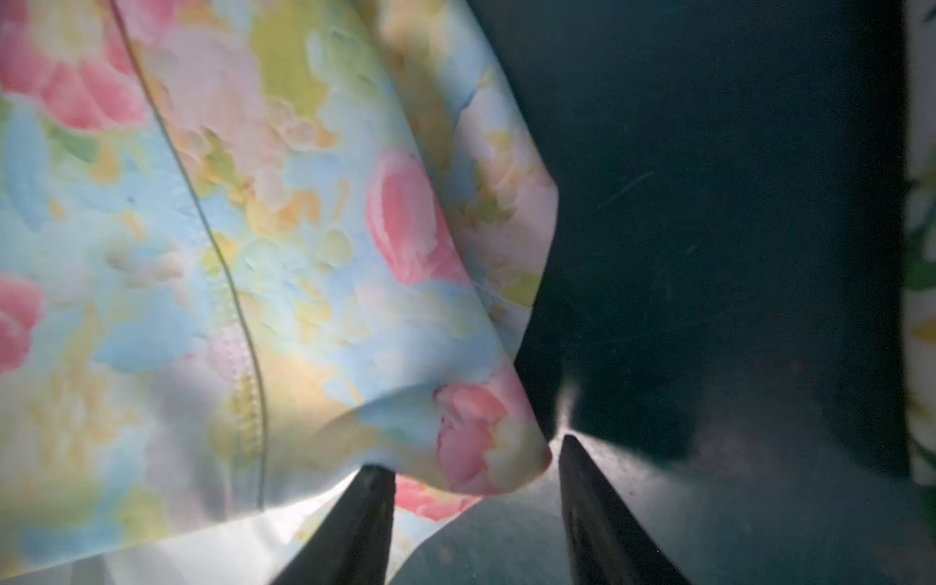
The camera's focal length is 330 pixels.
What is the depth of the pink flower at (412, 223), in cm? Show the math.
Physical span ≈ 2.0 cm
Endpoints: (373, 239), (441, 212)
Span in pixels = √((441 − 373)² + (239 − 212)²) = 73 px
Depth = focal length × physical span / span in pixels = 330 × 2.0 / 73 = 9.0 cm
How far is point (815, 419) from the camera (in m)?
0.079
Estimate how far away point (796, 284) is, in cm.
7.6
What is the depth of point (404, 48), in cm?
8.9
